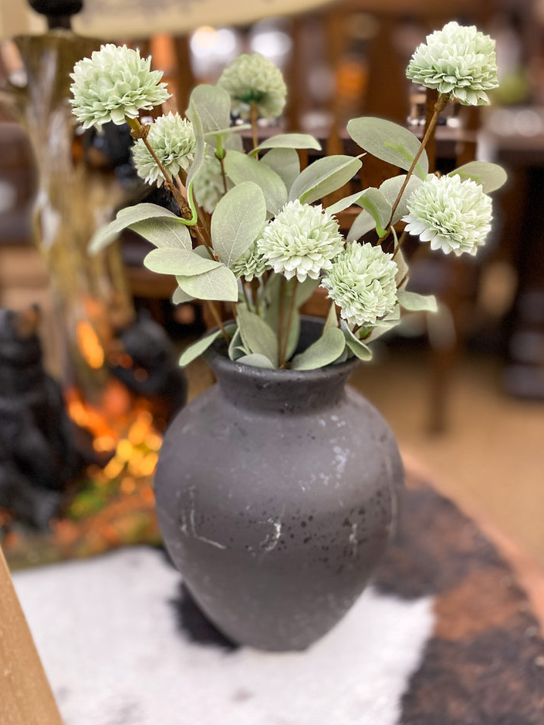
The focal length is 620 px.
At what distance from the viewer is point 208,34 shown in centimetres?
111

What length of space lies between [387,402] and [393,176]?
1482 millimetres

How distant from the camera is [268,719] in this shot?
555 mm

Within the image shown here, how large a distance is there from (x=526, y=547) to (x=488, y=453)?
0.37 metres

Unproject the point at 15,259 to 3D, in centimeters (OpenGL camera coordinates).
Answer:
(-79, 32, -191)

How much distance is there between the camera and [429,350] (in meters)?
2.28

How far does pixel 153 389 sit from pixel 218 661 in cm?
43

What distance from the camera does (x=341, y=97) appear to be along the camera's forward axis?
2036 millimetres

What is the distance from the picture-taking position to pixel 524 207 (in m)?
1.80

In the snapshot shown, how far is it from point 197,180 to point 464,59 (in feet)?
0.80

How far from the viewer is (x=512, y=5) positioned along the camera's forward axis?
10.3 feet

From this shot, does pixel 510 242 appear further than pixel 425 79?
Yes

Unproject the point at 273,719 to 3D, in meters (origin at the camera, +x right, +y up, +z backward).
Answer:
(0.00, -0.32, -0.56)

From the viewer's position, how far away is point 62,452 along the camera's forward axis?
86 centimetres

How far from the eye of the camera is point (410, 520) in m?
0.80

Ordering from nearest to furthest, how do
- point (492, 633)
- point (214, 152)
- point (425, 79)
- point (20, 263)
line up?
1. point (425, 79)
2. point (214, 152)
3. point (492, 633)
4. point (20, 263)

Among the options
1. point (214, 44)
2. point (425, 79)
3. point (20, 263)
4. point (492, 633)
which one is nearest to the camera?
point (425, 79)

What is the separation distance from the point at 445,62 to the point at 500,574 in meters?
0.56

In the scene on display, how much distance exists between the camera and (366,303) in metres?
0.40

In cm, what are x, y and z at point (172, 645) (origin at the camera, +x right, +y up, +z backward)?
(-10, -29, -63)

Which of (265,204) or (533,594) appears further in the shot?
(533,594)

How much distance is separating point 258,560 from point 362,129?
345 millimetres

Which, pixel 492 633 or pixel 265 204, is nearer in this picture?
pixel 265 204
